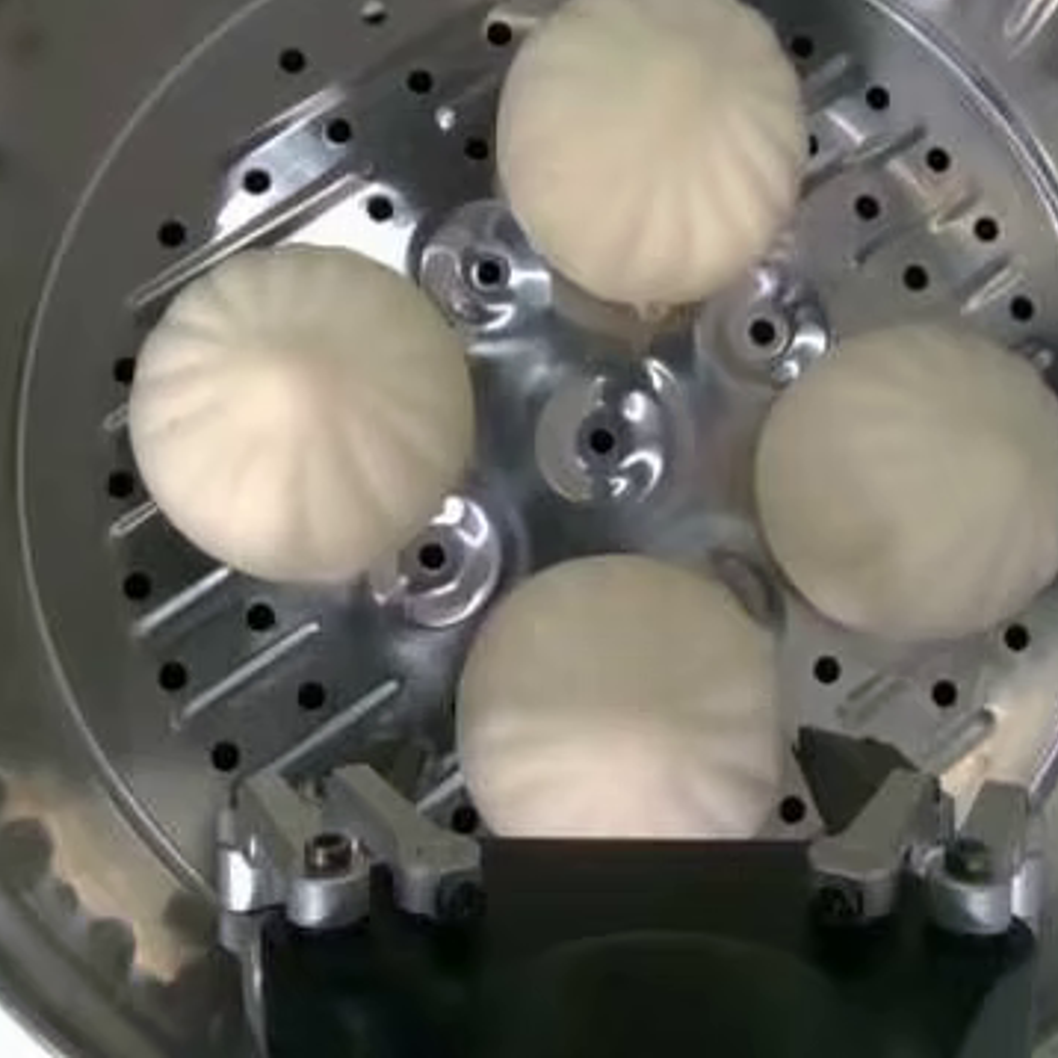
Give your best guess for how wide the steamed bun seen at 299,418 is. Best guess: 7.2 cm.
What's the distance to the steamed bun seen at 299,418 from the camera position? Maybe 19.1 cm.
